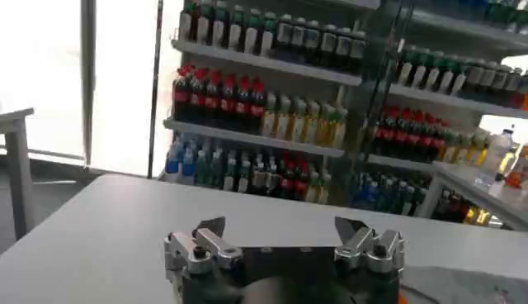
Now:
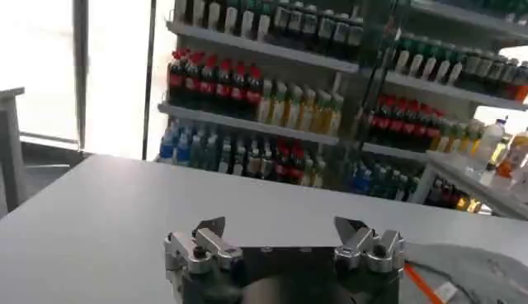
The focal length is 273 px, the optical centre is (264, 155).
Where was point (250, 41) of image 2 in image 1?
[253, 57]
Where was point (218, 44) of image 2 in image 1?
[221, 60]
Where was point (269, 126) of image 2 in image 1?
[274, 140]
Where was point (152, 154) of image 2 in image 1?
[157, 169]
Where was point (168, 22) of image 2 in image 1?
[173, 40]
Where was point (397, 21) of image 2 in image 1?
[398, 34]
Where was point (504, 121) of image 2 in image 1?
[511, 131]
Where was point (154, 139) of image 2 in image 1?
[160, 155]
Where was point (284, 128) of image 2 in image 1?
[289, 141]
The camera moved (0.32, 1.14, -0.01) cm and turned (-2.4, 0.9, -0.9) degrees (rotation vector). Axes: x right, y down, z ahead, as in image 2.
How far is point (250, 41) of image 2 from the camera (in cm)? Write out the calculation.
Same point in image 1: (253, 57)
Lens distortion: small
Corrected for the turn = (253, 57) rotated by (2.4, -0.9, 0.9) degrees = (250, 44)
Parallax in y = 44 - 41 = 3 px, too small to triangulate
Depth: about 119.6 cm
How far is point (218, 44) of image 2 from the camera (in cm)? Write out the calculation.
Same point in image 1: (221, 60)
Lens distortion: small
Corrected for the turn = (221, 60) rotated by (2.4, -0.9, 0.9) degrees = (217, 46)
Parallax in y = 46 - 44 = 2 px, too small to triangulate
Depth: about 148.5 cm
